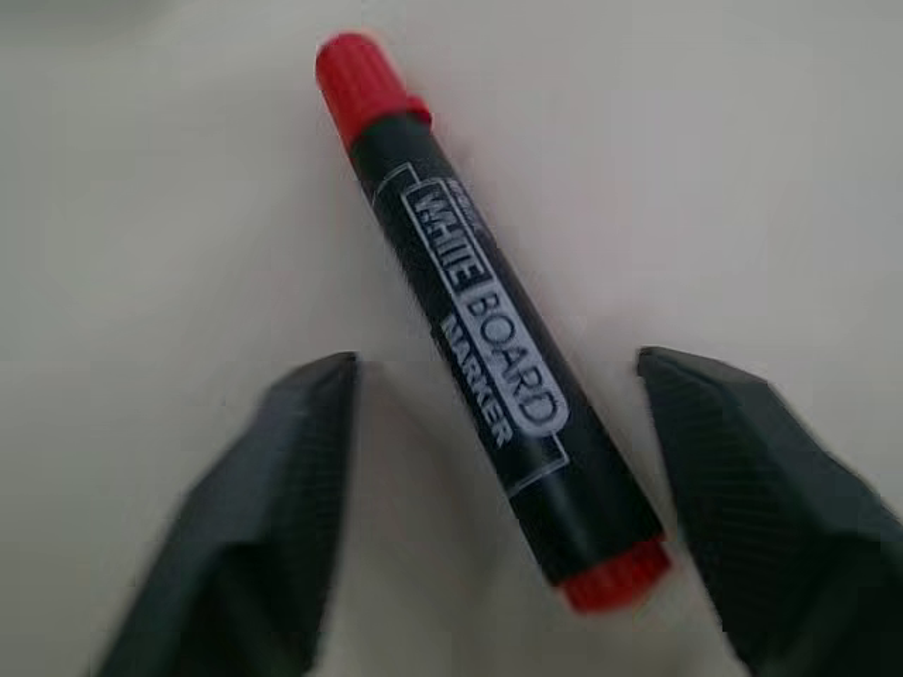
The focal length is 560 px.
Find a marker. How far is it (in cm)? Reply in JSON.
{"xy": [590, 525], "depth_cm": 7.9}
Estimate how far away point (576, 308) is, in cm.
10.6
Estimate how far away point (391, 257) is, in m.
0.116
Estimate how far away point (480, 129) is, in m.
0.123
